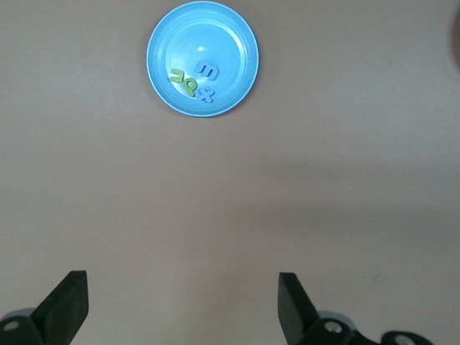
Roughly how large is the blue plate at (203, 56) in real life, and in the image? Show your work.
Physical size: about 19.9 cm
Opposite edges: (202, 1), (202, 116)
Size in the image = 116 - 1 = 115 px
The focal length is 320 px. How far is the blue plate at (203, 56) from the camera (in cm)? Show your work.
Depth = focal length * physical size / size in the image = 320 * 19.9 / 115 = 55.4 cm
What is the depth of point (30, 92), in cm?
60.9
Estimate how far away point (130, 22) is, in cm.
58.7
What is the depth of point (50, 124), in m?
0.617
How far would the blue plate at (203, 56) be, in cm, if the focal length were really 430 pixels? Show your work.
Depth = focal length * physical size / size in the image = 430 * 19.9 / 115 = 74.4 cm
